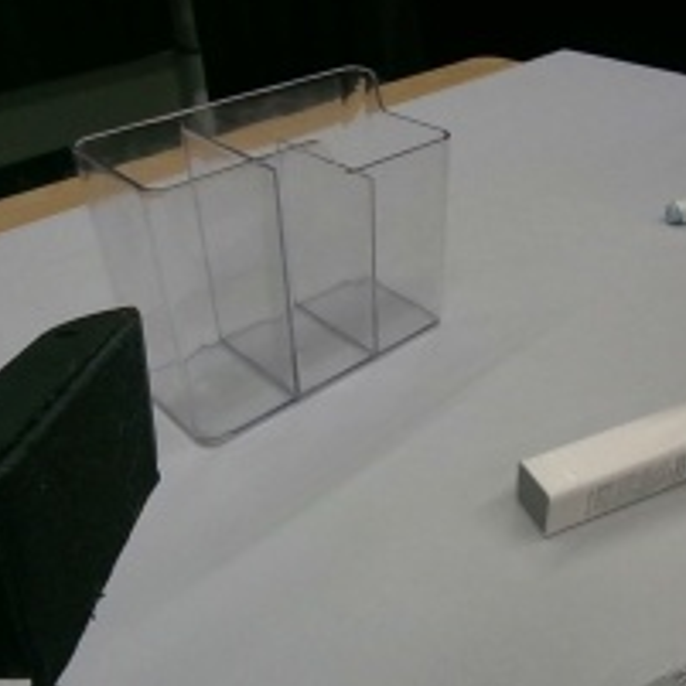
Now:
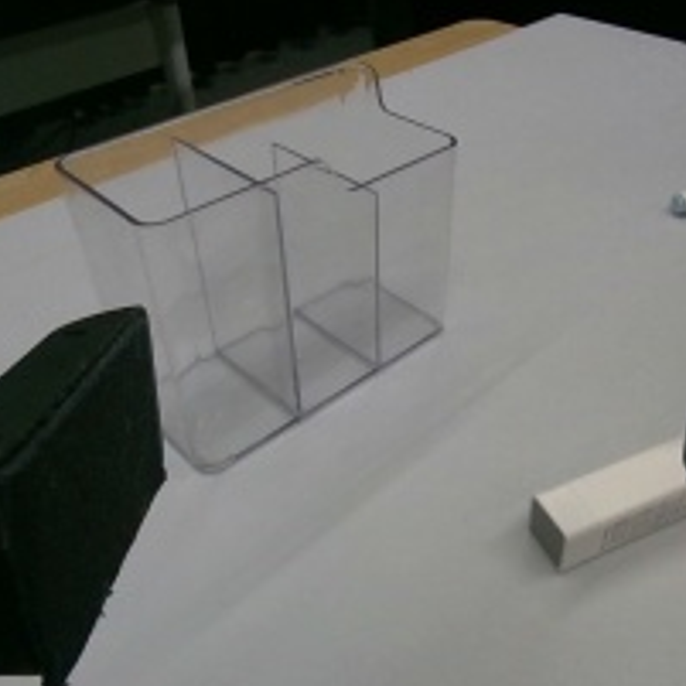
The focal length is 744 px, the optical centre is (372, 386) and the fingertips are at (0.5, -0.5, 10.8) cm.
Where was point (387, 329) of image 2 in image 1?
[385, 319]
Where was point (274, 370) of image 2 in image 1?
[274, 356]
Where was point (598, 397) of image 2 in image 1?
[590, 381]
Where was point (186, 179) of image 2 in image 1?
[193, 166]
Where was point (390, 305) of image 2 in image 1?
[388, 299]
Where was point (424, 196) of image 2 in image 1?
[419, 186]
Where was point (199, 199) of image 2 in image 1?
[203, 171]
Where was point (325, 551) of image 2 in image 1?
[318, 516]
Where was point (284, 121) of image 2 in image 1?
[287, 119]
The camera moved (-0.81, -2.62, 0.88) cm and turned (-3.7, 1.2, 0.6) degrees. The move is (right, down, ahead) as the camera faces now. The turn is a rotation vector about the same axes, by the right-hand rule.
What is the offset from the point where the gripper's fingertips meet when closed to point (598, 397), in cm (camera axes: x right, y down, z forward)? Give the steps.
Same point in image 1: (590, 381)
Lens distortion: small
Without the rotation = (590, 381) rotated by (3.7, -1.2, -0.6) degrees = (573, 331)
Parallax in y = 331 − 397 = -66 px
Pixels from centre = 331 − 386 = -55 px
Depth = (focal length × move down − pixels from centre × move ahead) ÷ parallax = (744 × (-2.62) − (-55) × 0.88) ÷ (-66) = (-1949.28 − (-48.4)) ÷ (-66) = -1900.88 ÷ (-66) = 28.8 cm
Right of the camera = (x − centre x) × depth ÷ focal length = (598 − 372) × 28.8 ÷ 744 = 8.7 cm
Down from the camera = (y − centre y) × depth ÷ focal length = (397 − 386) × 28.8 ÷ 744 = 0.4 cm
Offset = (right, down, depth) − fingertips = (8.7, 0.4, 28.8) − (0.5, -0.5, 10.8) = (8.2, 0.9, 18.0) cm
Between the fingers? no
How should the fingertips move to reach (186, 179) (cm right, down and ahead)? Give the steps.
Same point in image 1: (193, 166)
Lens distortion: small
Without the rotation = (193, 166) rotated by (3.7, -1.2, -0.6) degrees = (170, 113)
Parallax in y = 113 − 179 = -66 px
Pixels from centre = 113 − 386 = -273 px
Depth = (focal length × move down − pixels from centre × move ahead) ÷ parallax = (744 × (-2.62) − (-273) × 0.88) ÷ (-66) = (-1949.28 − (-240.24)) ÷ (-66) = -1709.04 ÷ (-66) = 25.9 cm
Right of the camera = (x − centre x) × depth ÷ focal length = (186 − 372) × 25.9 ÷ 744 = -6.5 cm
Down from the camera = (y − centre y) × depth ÷ focal length = (179 − 386) × 25.9 ÷ 744 = -7.2 cm
Offset = (right, down, depth) − fingertips = (-6.5, -7.2, 25.9) − (0.5, -0.5, 10.8) = (-7.0, -6.7, 15.1) cm
Between the fingers? no
